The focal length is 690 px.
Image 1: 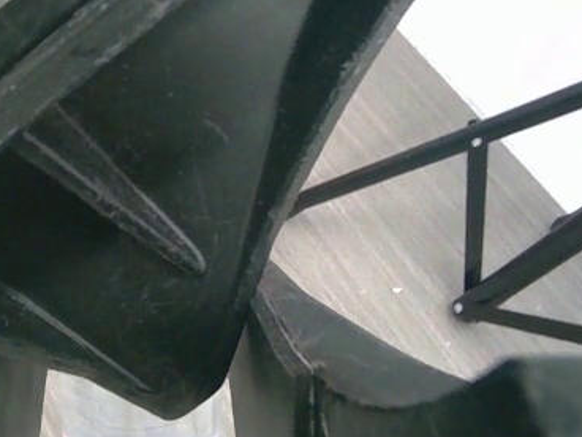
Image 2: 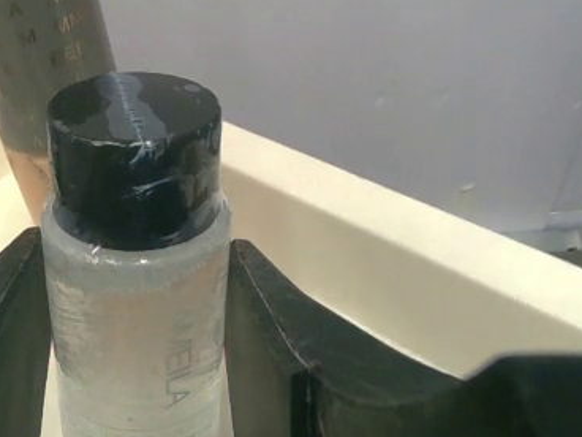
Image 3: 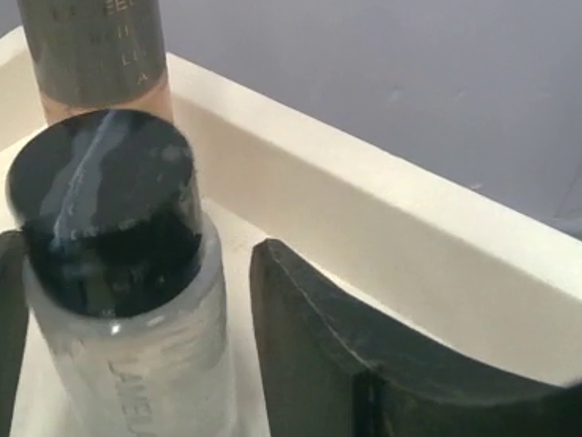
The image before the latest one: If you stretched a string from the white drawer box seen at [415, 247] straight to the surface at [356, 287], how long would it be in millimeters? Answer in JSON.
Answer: {"answer_mm": 25}
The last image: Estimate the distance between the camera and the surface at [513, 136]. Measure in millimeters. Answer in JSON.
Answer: {"answer_mm": 511}
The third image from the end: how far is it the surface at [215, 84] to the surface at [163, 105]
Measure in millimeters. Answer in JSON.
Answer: {"answer_mm": 7}
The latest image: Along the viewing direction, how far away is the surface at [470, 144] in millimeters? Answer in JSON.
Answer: {"answer_mm": 514}
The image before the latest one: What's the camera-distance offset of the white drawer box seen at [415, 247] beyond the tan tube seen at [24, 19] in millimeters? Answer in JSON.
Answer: {"answer_mm": 49}
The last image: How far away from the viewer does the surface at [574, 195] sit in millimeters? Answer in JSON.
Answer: {"answer_mm": 551}
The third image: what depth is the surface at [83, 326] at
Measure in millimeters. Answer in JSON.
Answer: {"answer_mm": 107}
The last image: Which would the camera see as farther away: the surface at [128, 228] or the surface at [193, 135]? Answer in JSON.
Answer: {"answer": "surface at [193, 135]"}
